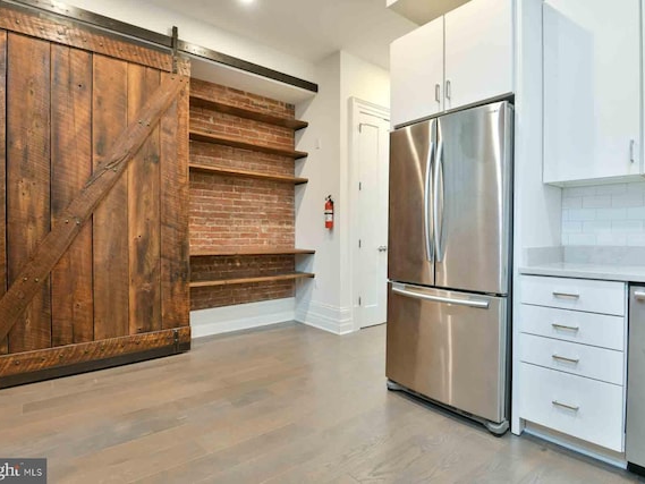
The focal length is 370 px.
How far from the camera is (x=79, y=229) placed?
299 cm

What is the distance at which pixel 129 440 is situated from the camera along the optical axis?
80.5 inches

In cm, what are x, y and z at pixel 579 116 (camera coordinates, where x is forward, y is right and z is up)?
(211, 149, 73)

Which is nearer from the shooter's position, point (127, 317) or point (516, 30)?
point (516, 30)

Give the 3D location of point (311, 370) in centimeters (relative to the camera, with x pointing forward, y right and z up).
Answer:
(307, -9, -106)

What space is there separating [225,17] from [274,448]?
367 centimetres

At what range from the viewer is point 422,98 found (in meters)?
2.49

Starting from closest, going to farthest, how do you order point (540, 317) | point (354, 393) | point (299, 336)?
1. point (540, 317)
2. point (354, 393)
3. point (299, 336)

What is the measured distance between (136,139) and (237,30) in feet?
5.20

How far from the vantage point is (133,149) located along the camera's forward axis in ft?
10.5

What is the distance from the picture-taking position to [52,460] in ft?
6.10

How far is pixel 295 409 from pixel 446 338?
41.5 inches

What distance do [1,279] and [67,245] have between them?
17.8 inches

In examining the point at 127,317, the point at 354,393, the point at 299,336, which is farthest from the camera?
the point at 299,336

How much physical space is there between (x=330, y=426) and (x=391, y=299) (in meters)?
0.92

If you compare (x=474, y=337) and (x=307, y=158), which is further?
(x=307, y=158)

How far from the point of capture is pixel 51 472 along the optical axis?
69.6 inches

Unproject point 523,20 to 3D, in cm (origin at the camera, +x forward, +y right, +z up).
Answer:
(206, 112, 124)

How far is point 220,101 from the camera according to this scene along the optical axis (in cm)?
410

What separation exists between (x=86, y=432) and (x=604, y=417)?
272 centimetres

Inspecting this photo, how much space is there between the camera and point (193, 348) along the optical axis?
3.65 m

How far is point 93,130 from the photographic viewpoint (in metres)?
3.04

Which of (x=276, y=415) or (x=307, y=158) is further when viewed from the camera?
(x=307, y=158)
